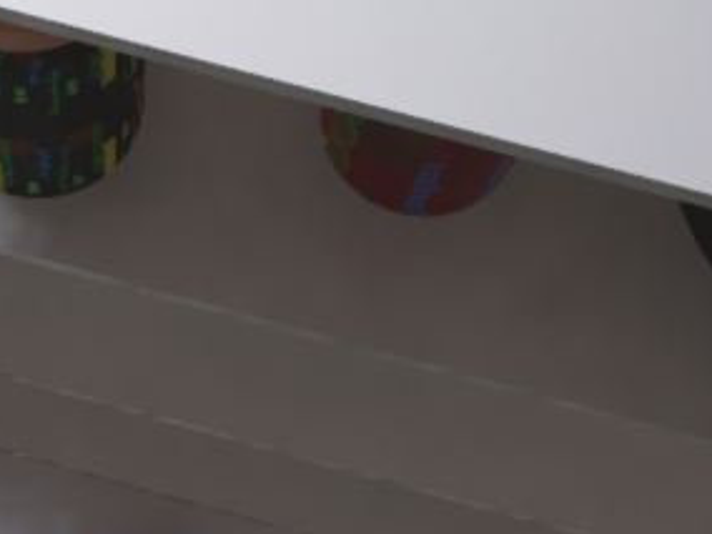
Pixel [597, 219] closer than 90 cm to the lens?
yes
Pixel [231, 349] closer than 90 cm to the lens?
yes
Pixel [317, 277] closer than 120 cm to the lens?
yes
